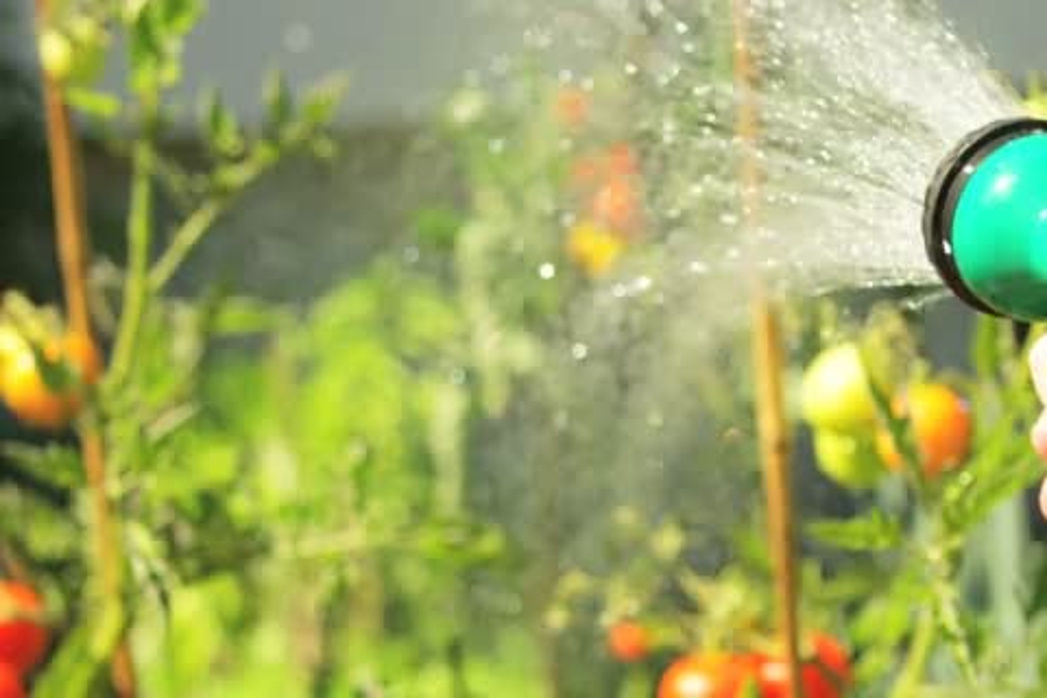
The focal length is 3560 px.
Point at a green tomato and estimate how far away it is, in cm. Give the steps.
Pixel: (838, 391)
Endpoints: (832, 347), (845, 430)
Size in pixels = sqrt((845 - 832)**2 + (430 - 347)**2) = 84 px
Physical size ~ 4.0 cm
Depth = focal length * physical size / size in pixels = 3560 * 4.0 / 84 = 169.5 cm
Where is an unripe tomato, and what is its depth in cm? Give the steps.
Pixel: (930, 428)
Endpoints: (897, 470), (956, 393)
Size in pixels = sqrt((956 - 897)**2 + (470 - 393)**2) = 97 px
Physical size ~ 4.7 cm
Depth = focal length * physical size / size in pixels = 3560 * 4.7 / 97 = 172.5 cm
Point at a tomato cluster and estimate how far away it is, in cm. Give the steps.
Pixel: (869, 430)
Endpoints: (801, 400), (969, 446)
Size in pixels = sqrt((969 - 801)**2 + (446 - 400)**2) = 174 px
Physical size ~ 8.4 cm
Depth = focal length * physical size / size in pixels = 3560 * 8.4 / 174 = 171.9 cm
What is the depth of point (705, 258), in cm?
167.2
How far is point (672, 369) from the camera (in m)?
1.953
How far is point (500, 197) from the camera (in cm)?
221.5
